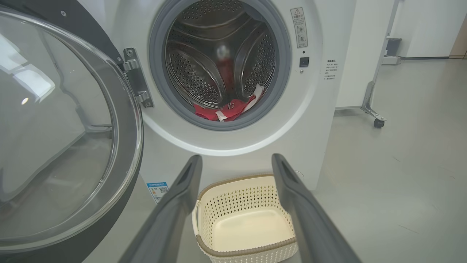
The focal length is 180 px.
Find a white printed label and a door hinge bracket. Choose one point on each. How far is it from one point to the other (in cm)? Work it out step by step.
White printed label: pixel (297, 11), depth ~ 32.8 cm
Door hinge bracket: pixel (130, 66), depth ~ 35.9 cm
Gap across the image ~ 34.7 cm
Depth gap = 35.9 - 32.8 = 3.1 cm
Straight-line distance = sqrt(gap across the image**2 + depth gap**2) = sqrt(34.7**2 + 3.1**2) = 34.8 cm
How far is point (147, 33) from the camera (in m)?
0.347
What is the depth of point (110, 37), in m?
0.333
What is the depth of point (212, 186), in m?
0.485
